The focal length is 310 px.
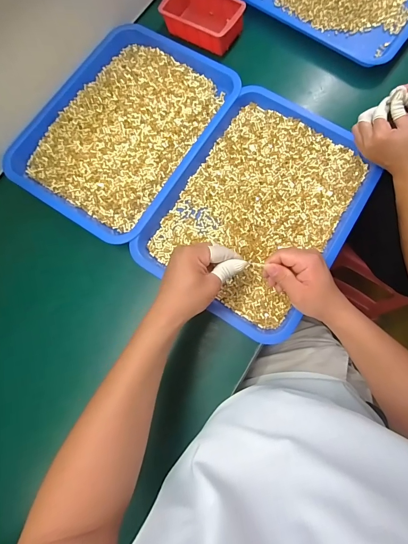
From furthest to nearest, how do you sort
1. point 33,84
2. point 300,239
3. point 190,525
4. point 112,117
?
point 33,84 > point 112,117 > point 300,239 > point 190,525

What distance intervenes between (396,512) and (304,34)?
73.2 centimetres

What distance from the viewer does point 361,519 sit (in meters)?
0.249

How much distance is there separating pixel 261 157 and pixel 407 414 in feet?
1.425

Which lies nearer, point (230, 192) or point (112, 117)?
point (230, 192)

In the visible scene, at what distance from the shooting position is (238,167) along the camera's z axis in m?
0.537

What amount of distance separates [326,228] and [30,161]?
0.552m

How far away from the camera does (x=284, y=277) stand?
16.52 inches

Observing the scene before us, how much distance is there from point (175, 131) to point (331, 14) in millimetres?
401

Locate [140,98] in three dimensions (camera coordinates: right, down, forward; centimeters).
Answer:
(-11.5, -33.2, 57.2)

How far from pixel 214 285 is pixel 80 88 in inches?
19.18

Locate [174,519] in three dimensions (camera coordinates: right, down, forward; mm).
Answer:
(-23, 236, 347)

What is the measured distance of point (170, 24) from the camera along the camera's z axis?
0.578m

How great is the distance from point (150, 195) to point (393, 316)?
119.2cm

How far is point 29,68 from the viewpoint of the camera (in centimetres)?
65.5

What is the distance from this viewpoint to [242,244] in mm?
514

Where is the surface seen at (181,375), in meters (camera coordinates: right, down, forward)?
(-0.029, 0.159, 0.540)

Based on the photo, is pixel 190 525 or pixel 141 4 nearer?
pixel 190 525

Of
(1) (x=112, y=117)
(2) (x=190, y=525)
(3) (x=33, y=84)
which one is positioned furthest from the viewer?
(3) (x=33, y=84)

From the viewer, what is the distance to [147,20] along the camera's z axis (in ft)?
2.004

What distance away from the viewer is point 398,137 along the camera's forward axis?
0.399 m

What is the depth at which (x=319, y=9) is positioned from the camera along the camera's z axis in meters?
0.541
